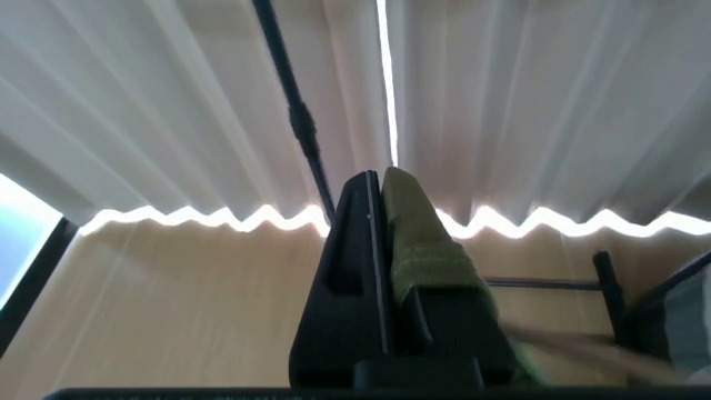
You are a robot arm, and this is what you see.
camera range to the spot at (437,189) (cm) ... 103.7
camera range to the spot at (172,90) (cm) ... 85.3
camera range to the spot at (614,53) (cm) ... 63.3
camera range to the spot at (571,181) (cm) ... 93.1
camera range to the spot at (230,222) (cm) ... 139.1
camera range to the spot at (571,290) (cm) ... 102.7
